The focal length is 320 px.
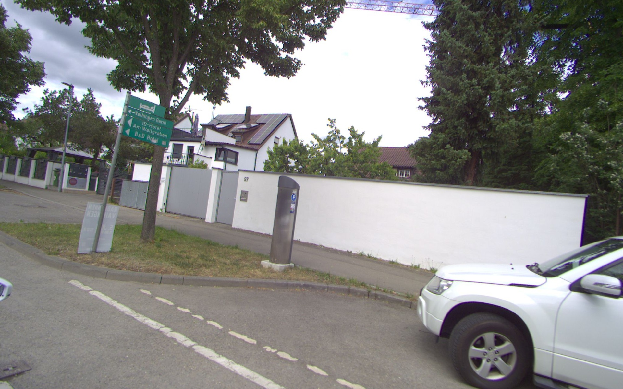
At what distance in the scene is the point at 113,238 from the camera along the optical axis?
6.17 metres

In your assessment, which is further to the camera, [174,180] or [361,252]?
[174,180]

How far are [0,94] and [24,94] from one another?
6.46 ft

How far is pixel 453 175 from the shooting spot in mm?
9299

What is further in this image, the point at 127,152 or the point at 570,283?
the point at 127,152

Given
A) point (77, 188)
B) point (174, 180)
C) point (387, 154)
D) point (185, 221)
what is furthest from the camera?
point (387, 154)

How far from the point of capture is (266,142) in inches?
1337

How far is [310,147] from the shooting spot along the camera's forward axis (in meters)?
26.9

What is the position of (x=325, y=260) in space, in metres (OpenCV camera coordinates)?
(0.34, 1.42, 8.31)

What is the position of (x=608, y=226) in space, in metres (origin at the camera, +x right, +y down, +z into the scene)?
(7.04, 0.54, 7.63)

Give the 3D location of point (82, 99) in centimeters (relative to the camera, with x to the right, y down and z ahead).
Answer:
(-1393, -605, 1935)

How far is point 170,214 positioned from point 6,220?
661cm

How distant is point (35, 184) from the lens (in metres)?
20.8

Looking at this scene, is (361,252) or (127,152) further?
(127,152)

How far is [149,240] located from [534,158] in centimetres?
1590

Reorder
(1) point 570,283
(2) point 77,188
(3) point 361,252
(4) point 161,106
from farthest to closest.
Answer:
1. (2) point 77,188
2. (3) point 361,252
3. (4) point 161,106
4. (1) point 570,283

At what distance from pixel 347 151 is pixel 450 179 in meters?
14.5

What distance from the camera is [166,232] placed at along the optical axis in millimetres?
9035

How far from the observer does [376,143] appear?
22.4 meters

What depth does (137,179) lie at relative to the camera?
1619cm

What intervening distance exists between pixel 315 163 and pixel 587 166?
15.6 meters

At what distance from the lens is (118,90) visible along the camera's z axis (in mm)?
8008

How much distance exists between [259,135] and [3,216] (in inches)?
1053
